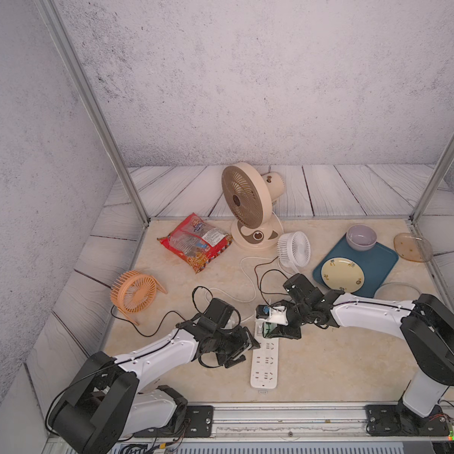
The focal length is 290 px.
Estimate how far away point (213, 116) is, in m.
0.939
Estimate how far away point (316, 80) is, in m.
0.860
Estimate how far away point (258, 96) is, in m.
0.894
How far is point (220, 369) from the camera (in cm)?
84.0
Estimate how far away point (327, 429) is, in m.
0.737
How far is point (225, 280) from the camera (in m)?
1.036
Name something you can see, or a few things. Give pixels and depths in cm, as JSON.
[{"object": "red snack bag", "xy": [197, 241], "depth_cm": 107.7}, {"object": "lilac ceramic bowl", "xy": [359, 237], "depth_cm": 111.8}, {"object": "beige desk fan", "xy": [249, 196], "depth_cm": 93.3}, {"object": "teal plastic tray", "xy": [378, 262], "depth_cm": 107.6}, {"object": "small white fan", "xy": [294, 249], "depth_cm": 98.5}, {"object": "small orange fan", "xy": [131, 291], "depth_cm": 88.2}]
